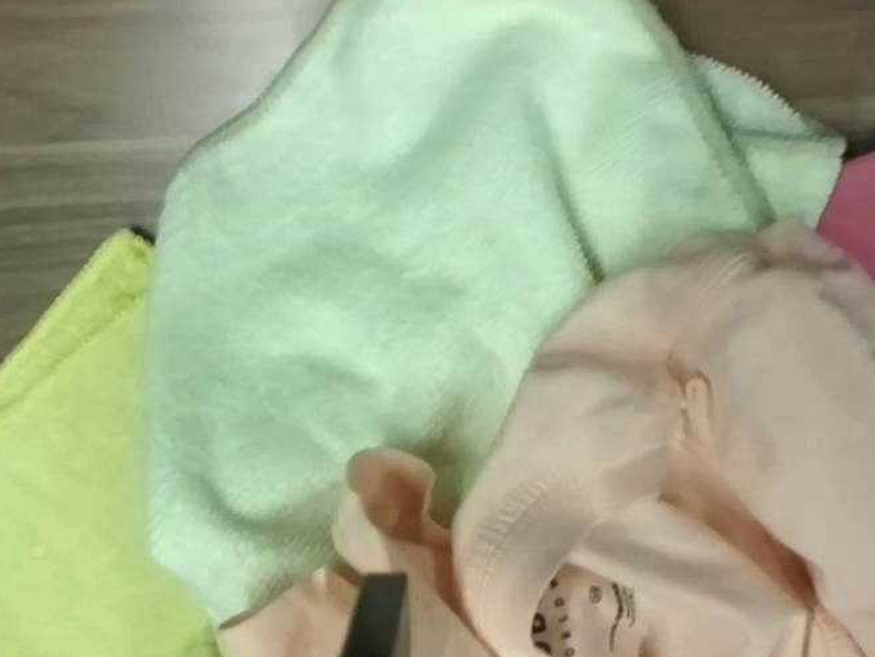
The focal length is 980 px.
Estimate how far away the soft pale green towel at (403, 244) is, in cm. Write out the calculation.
True size ≈ 18.9 cm
Edges: (150, 443), (671, 35)
Apparent size = √((671 − 150)² + (443 − 35)²) = 662 px
Distance from the camera = focal length × true size ÷ apparent size = 980 × 18.9 ÷ 662 = 28.0 cm
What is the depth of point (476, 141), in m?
0.284
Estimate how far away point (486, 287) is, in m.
0.283
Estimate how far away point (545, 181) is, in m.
0.281
